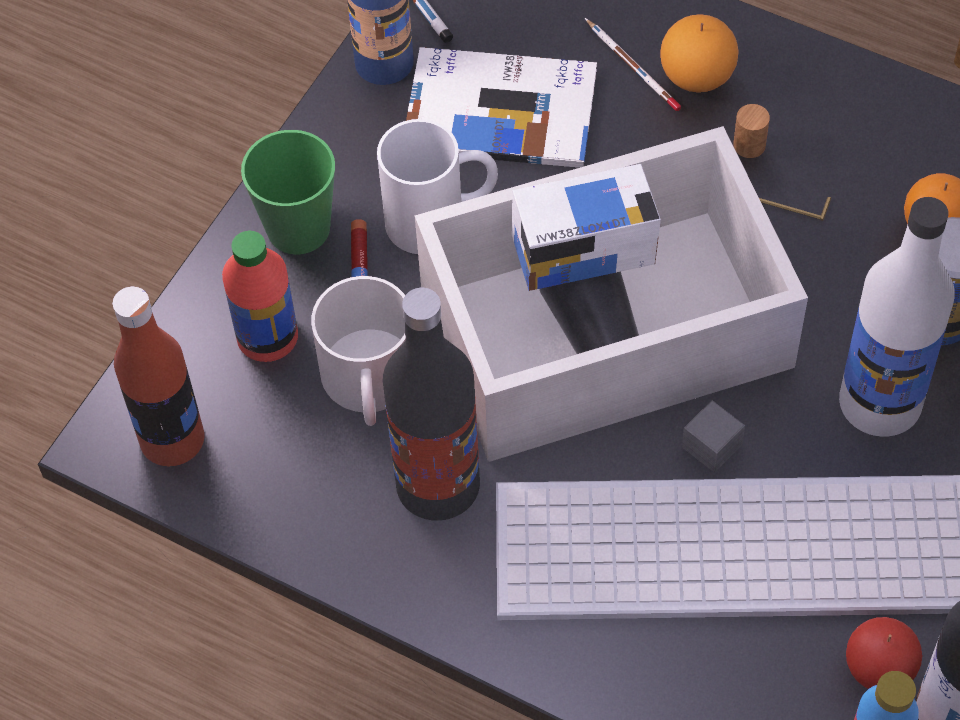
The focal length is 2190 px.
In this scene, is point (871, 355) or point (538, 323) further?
point (538, 323)

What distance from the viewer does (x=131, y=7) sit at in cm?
309.8

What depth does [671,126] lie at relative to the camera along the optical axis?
2179mm

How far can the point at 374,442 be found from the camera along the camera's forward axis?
2003 millimetres

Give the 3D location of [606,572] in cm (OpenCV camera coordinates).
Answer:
(11.0, 18.5, 191.0)

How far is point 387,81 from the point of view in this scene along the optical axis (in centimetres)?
221.2

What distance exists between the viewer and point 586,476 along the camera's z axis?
197.9 centimetres

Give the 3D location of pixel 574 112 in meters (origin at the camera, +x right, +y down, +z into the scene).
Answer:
(0.094, -0.246, 2.177)

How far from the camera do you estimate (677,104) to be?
218.4 cm

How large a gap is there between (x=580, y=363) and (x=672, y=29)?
1.432 ft

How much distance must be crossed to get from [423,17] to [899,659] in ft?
2.79

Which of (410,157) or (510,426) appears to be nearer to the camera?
(510,426)

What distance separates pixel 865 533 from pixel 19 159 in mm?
1479

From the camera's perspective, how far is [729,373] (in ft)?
6.56

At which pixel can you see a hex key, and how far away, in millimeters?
(800,211), 2118 millimeters

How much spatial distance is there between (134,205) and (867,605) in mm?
1366

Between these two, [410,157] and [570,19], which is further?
[570,19]

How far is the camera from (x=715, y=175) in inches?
80.89
